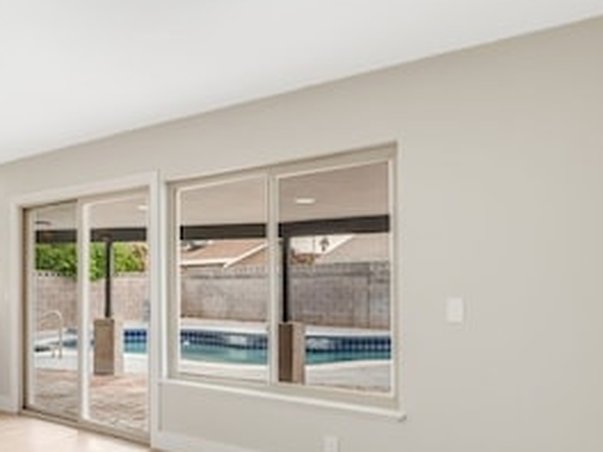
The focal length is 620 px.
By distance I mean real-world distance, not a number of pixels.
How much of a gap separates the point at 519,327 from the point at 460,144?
1005 mm

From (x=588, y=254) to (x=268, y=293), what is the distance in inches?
75.0

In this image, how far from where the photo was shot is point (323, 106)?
13.4ft

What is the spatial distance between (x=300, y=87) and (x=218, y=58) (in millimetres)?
772

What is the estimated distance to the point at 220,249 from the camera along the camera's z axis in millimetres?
4847

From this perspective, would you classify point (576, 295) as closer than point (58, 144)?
Yes

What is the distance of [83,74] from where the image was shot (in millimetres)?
3585

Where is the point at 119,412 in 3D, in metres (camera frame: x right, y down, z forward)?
(-1.82, 1.86, 5.80)

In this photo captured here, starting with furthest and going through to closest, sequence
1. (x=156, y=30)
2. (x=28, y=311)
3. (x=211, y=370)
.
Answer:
1. (x=28, y=311)
2. (x=211, y=370)
3. (x=156, y=30)

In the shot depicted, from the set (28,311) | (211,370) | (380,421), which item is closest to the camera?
(380,421)

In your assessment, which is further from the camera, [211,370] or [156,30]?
[211,370]

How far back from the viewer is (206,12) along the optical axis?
9.63ft

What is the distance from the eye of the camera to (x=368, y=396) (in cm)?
385

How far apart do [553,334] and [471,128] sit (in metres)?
1.13

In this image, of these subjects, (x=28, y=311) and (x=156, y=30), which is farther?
(x=28, y=311)

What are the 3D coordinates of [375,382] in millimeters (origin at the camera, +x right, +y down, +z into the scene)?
(421, 978, 3921)

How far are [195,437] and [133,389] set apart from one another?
10.3 ft

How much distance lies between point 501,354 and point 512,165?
3.17ft

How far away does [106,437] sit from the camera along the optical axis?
4.83 m

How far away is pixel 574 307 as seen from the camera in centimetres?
328

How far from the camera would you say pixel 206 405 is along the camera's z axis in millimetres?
4352

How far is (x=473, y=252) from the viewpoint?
3537 millimetres

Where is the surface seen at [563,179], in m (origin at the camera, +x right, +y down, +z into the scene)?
(1.20, -0.20, 3.36)
